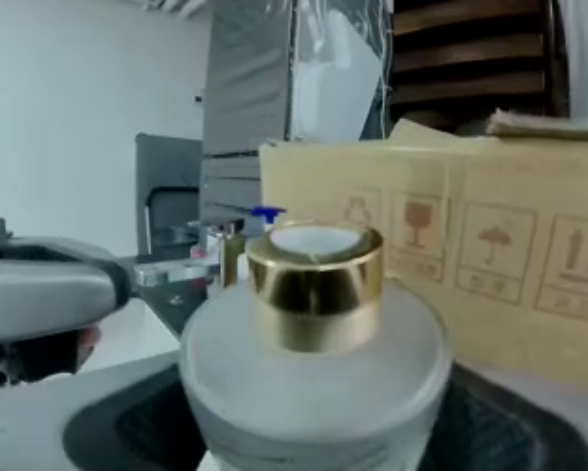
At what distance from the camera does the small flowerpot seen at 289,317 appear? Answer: I can't spot any small flowerpot.
At which pixel can you see a bottle, and how far away, in mm? Answer: 313,366, 55mm
